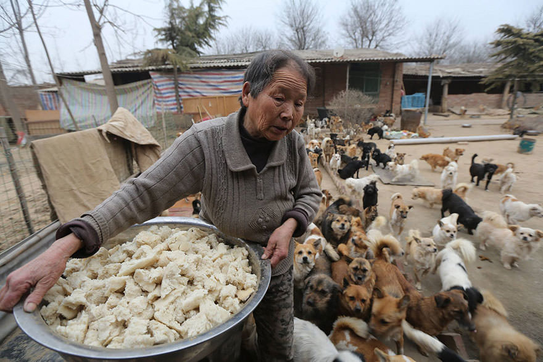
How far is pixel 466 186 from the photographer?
19.2 feet

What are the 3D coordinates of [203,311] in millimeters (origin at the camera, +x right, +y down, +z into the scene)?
(-270, 523, 1060)

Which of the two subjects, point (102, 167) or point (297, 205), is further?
point (102, 167)

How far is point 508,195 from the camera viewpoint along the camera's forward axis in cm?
546

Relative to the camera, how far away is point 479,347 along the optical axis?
2.63 metres

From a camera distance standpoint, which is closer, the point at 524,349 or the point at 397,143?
the point at 524,349

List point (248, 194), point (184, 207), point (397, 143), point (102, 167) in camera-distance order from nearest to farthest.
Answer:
point (248, 194)
point (102, 167)
point (184, 207)
point (397, 143)

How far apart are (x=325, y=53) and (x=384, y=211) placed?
18517 mm

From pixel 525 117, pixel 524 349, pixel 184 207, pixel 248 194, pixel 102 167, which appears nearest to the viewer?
pixel 248 194

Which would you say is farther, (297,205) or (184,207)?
(184,207)

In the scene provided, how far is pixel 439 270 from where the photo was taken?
12.3ft

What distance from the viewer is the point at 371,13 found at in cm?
3491

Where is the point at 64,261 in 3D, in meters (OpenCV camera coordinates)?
(-0.76, 0.30, 0.98)

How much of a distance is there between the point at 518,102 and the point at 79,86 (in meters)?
34.1

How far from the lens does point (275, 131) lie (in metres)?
1.32

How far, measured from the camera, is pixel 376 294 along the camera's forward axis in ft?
9.40

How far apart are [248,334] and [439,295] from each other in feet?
6.58

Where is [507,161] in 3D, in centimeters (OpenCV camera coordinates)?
(846, -69, 949)

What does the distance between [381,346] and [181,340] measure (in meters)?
2.34

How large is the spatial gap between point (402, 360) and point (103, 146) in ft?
16.8

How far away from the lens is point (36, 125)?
10.4 meters

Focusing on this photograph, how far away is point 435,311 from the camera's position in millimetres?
2770

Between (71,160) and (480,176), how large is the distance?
9240 mm
